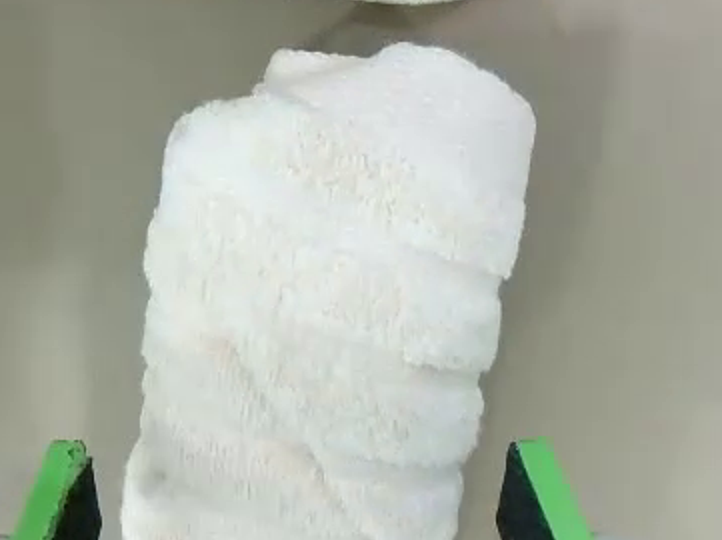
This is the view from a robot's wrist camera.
As the crow flies, the spot at (593,157) to the pale pink rolled terry towel at (335,361) is 9.4 cm.
The photo places the pale pink rolled terry towel at (335,361) at a depth of 13.1 cm.
The real-world distance between the spot at (275,199) and the spot at (499,35) is approximately 8.5 cm.
